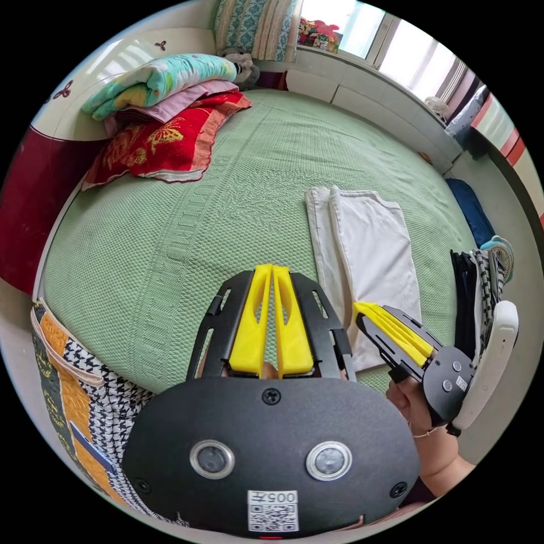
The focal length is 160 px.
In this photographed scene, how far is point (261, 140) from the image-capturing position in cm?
38.7

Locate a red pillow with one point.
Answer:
(173,141)

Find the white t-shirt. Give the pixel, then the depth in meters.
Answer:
[371, 243], 0.309 meters

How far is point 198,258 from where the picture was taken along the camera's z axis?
25.3 centimetres

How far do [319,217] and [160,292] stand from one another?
0.326 metres

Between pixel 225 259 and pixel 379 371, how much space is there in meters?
0.367

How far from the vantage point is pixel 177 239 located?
25.5 cm

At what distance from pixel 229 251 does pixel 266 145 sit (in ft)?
1.197

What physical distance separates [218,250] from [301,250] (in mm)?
145

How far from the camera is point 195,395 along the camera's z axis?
4.5 cm

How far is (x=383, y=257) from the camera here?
307mm

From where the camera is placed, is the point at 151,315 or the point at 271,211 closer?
the point at 151,315

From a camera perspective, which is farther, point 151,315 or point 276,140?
point 276,140

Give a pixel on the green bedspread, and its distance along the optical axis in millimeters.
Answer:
(187,238), 259 millimeters

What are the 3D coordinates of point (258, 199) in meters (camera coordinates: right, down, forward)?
(-0.033, -0.158, 0.306)

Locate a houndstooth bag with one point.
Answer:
(85, 390)

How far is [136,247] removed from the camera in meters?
0.236

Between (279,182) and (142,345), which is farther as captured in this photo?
(279,182)

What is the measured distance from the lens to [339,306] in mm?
262

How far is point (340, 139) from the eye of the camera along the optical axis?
470mm

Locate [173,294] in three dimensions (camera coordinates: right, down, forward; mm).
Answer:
(-170, 29, 234)
